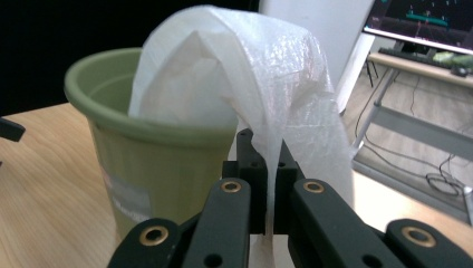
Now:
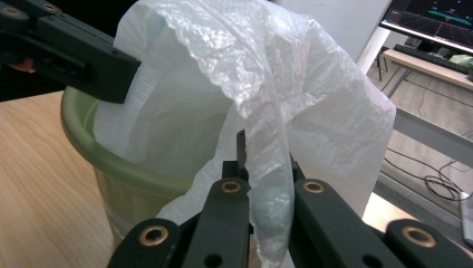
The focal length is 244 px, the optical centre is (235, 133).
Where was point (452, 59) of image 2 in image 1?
[435, 58]
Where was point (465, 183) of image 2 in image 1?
[467, 177]
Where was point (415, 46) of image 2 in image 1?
[399, 48]
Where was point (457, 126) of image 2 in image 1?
[453, 125]
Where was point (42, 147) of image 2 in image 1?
[46, 152]
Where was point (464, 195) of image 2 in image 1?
[468, 190]
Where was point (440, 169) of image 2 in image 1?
[440, 165]
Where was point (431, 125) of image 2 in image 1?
[424, 122]
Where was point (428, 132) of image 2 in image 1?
[423, 129]
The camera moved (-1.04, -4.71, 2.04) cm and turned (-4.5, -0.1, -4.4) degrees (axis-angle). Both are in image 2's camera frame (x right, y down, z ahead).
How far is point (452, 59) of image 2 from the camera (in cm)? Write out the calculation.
Match in image 1: (435, 58)
Lens distortion: small
Without the rotation = (435, 58) rotated by (4.5, 0.1, 4.4) degrees = (447, 53)
Parallax in y = 53 − 59 = -6 px, too small to triangulate
Depth by eye ≈ 137.1 cm
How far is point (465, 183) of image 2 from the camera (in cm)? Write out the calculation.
Match in image 1: (467, 177)
Lens distortion: small
Without the rotation = (467, 177) rotated by (4.5, 0.1, 4.4) degrees = (461, 175)
Parallax in y = 175 − 183 = -8 px, too small to triangulate
Depth by eye ≈ 176.1 cm
